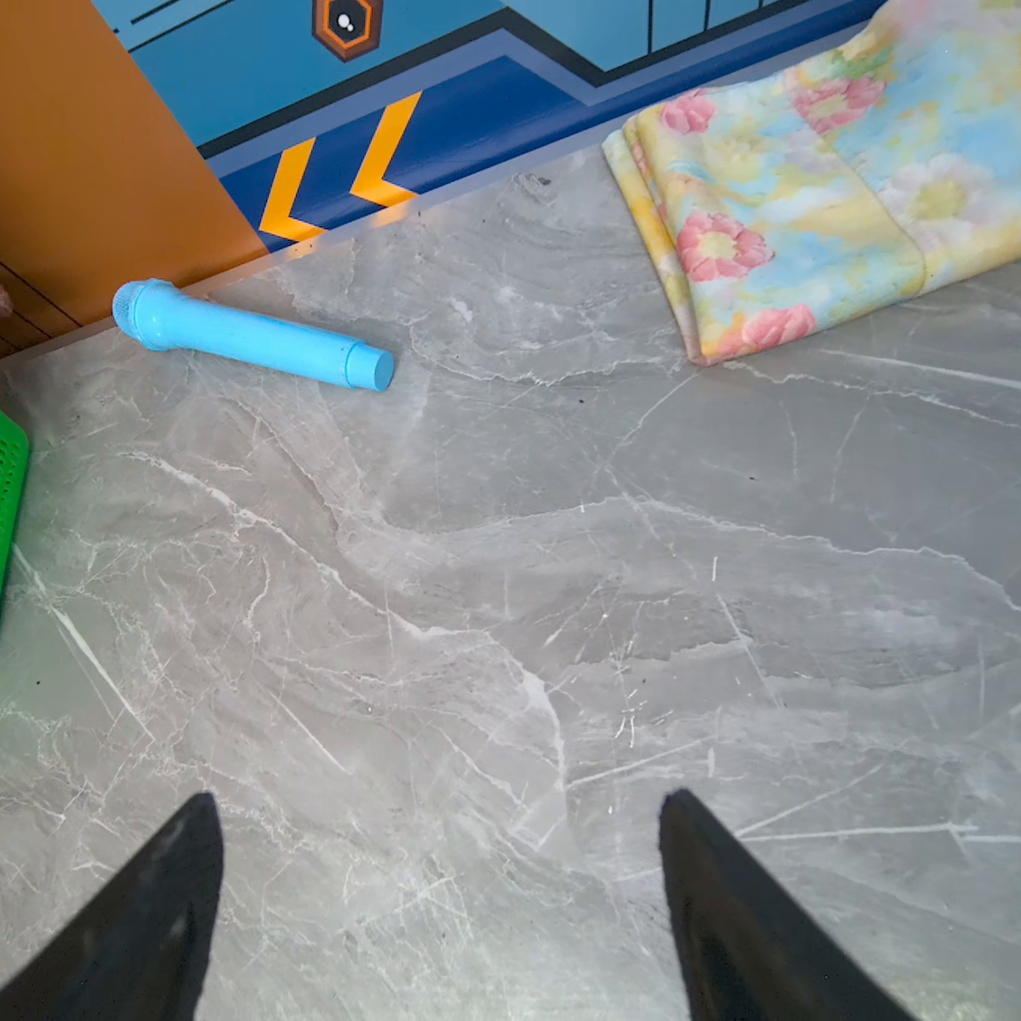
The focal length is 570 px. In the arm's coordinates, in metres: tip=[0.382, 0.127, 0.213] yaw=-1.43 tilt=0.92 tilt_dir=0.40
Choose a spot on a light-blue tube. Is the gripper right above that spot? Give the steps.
Light-blue tube: at (161, 316)
Going straight down, the gripper lands at: (567, 782)
Offset right in the picture ≈ -0.260 m
Offset up in the picture ≈ 0.285 m
Picture right, in the arm's axes = (cos(yaw), sin(yaw)) = (cos(-1.43), sin(-1.43)) = (0.140, -0.990)
Picture up, in the arm's axes = (-sin(yaw), cos(yaw)) = (0.990, 0.140)
Move = offset right × picture right + offset up × picture up = -0.260 × (0.140, -0.990) + 0.285 × (0.990, 0.140) = (0.246, 0.297) m
Goal = tip + move = (0.382, 0.127) + (0.246, 0.297) = (0.628, 0.424) m
Length of the move = √(0.246² + 0.297²) = 0.386 m
Lined up (within 0.02 m)? 0.386 ≥ 0.02, so no
